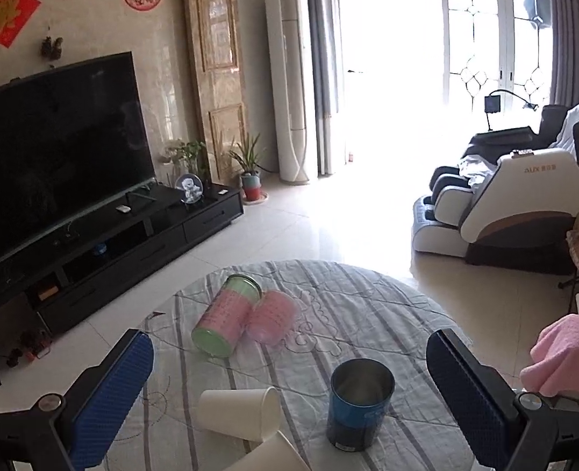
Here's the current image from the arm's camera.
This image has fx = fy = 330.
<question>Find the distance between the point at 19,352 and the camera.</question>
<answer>Seen from the camera, the point at 19,352 lies at a depth of 127.8 cm.</answer>
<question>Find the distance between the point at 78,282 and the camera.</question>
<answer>Seen from the camera, the point at 78,282 lies at a depth of 147.8 cm.</answer>
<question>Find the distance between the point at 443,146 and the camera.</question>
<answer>Seen from the camera, the point at 443,146 lies at a depth of 268.7 cm.</answer>
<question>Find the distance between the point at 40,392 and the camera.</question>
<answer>Seen from the camera, the point at 40,392 lies at a depth of 110.7 cm.</answer>
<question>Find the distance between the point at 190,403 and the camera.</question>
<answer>Seen from the camera, the point at 190,403 lies at a depth of 40.4 cm.</answer>
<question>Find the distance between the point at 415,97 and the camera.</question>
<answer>Seen from the camera, the point at 415,97 lies at a depth of 300.2 cm.</answer>
